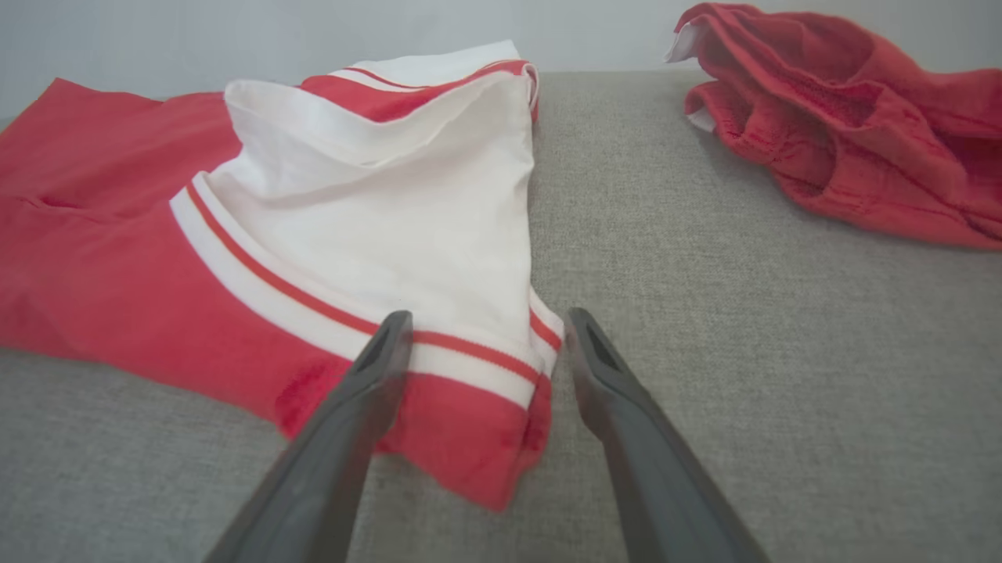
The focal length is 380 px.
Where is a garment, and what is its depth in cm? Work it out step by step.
Pixel: (871, 131)
Edge pixels: (815, 212), (871, 33)
Apparent size = √((871 - 815)² + (212 - 33)²) = 188 px
Actual size ≈ 6.1 cm
Depth = focal length · actual size / apparent size = 380 · 6.1 / 188 = 12.3 cm
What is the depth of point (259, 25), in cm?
44.3
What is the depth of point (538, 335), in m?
0.125
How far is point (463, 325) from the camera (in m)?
0.116
